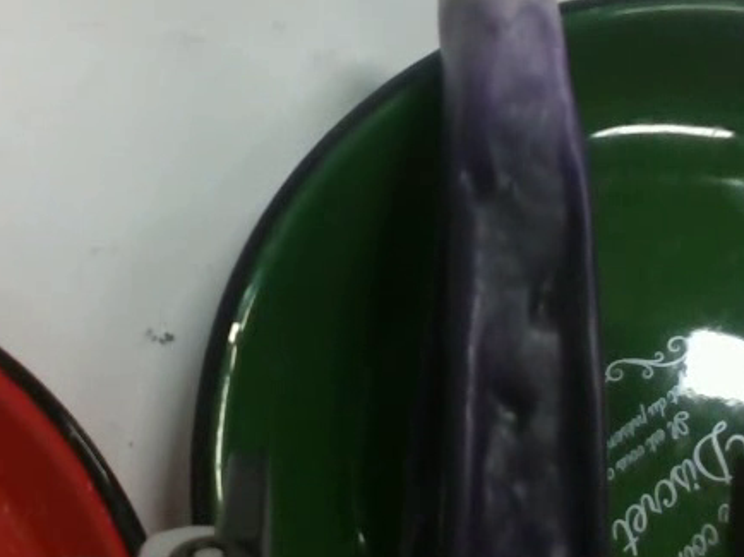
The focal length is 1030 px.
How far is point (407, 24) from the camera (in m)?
0.283
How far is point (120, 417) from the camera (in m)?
0.257
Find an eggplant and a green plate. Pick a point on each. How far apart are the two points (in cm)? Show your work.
Eggplant: at (523, 547), depth ≈ 17.7 cm
Green plate: at (726, 101), depth ≈ 24.6 cm
Difference in the image plane ≈ 10.7 cm
Depth difference = 24.6 - 17.7 = 6.9 cm
Straight-line distance = √(difference in the image plane² + depth difference²) = √(10.7² + 6.9²) = 12.7 cm
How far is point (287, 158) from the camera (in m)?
0.274
